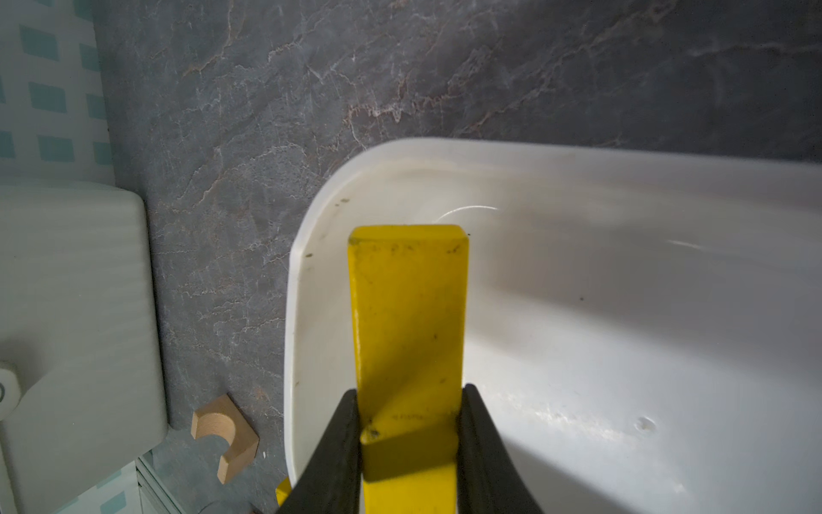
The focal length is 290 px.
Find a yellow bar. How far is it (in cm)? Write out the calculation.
Location: (406, 418)
Edge pixels: (356, 369), (461, 369)
Size in the image = 461 - 356 = 105 px
Physical size ≈ 3.2 cm
Distance from the camera = focal length · physical size / size in the image = 290 · 3.2 / 105 = 8.8 cm
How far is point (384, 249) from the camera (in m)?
0.079
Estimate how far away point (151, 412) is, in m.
0.361
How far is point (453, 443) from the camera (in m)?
0.090
